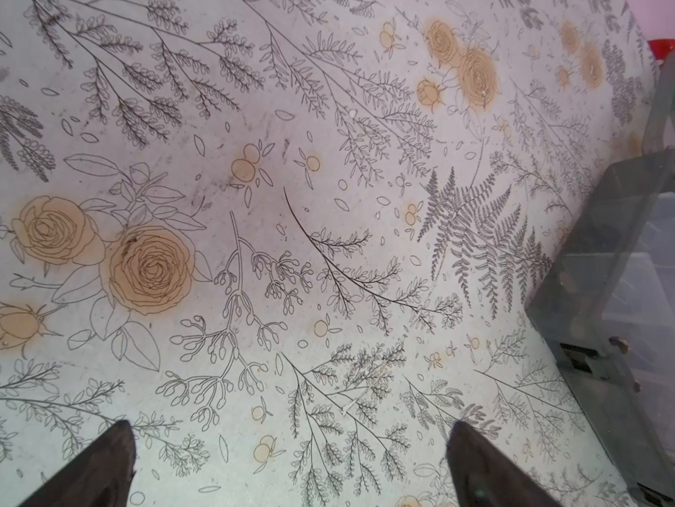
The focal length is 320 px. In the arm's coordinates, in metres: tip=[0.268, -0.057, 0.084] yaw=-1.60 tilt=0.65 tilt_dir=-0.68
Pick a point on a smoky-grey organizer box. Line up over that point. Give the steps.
Smoky-grey organizer box: at (635, 307)
Going straight down, the gripper lands at: (226, 366)
Gap right in the picture ≈ 0.324 m
Gap up in the picture ≈ 0.016 m
Picture right, in the arm's axes = (cos(yaw), sin(yaw)) = (cos(-1.60), sin(-1.60)) = (-0.029, -1.000)
Picture up, in the arm's axes = (-sin(yaw), cos(yaw)) = (1.000, -0.029)
Move = gap right × picture right + gap up × picture up = 0.324 × (-0.029, -1.000) + 0.016 × (1.000, -0.029) = (0.007, -0.324) m
Target = tip + move = (0.268, -0.057) + (0.007, -0.324) = (0.275, -0.381) m
Distance to move = √(0.007² + (-0.324)²) = 0.324 m
Lined up already (within 0.02 m)? 0.324 ≥ 0.02, so no
